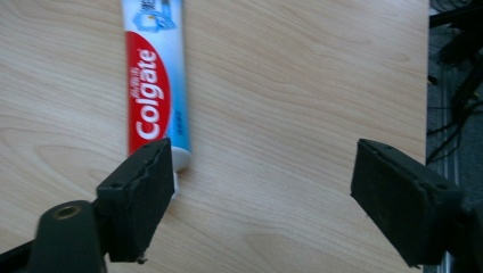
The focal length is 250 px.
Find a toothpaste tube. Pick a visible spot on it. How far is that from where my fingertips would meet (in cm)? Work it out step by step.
Where the fingertips would meet: at (260, 150), depth ≈ 11.2 cm
Toothpaste tube: at (153, 16), depth ≈ 19.3 cm
Ahead = object depth - fingertip depth = 19.3 - 11.2 = 8.1 cm
Right of the fingertips ≈ -7.8 cm
Down from the fingertips ≈ -10.0 cm
Distance = √(ahead² + right² + down²) = √(8.1² + (-7.8)² + (-10.0)²) = 15.0 cm
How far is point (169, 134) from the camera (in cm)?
14.2
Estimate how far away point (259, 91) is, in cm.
20.7
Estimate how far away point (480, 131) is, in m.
1.15
